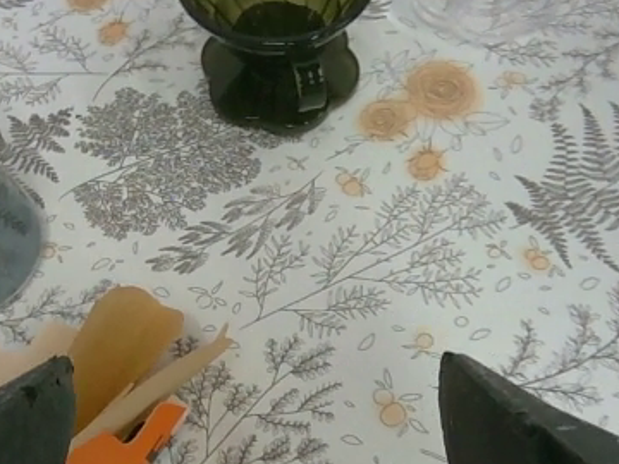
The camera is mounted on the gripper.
Determine whether the point at (447,305) is positioned farther from the camera than the point at (477,399). Answer yes or no.
Yes.
distance from camera to the point at (179,346) (cm)? Number only.
34.3
Tell me which of the point at (348,385) and the point at (435,124) sits nearer to the lens.
point at (348,385)
How far off is the point at (86,220) from whoever took this picture (cm)? Number only.
37.7
please estimate depth for the point at (186,418)
I need it in cm. Number only.
32.5
Taking depth into account, what's the distance between the point at (179,346) and the point at (447,305) (cm)? Number only.
14.2
